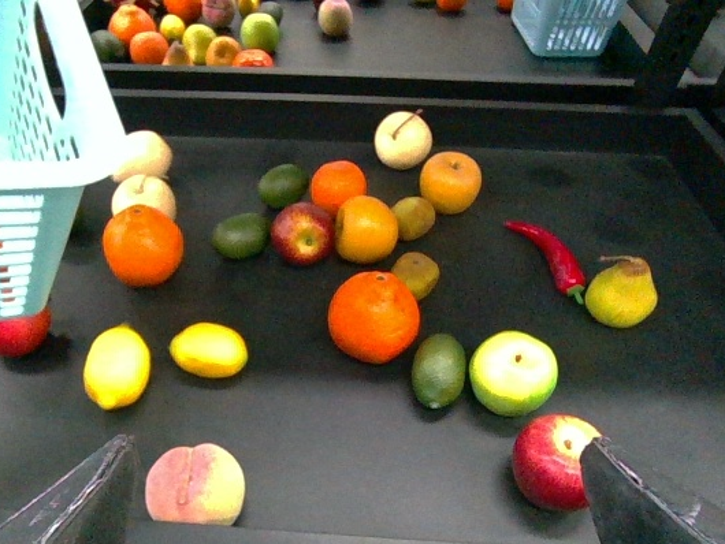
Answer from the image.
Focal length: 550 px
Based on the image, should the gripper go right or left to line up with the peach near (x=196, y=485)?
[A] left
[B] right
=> [A]
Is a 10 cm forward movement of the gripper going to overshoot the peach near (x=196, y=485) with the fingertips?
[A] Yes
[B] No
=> [B]
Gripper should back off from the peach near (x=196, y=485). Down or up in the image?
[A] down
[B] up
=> [B]
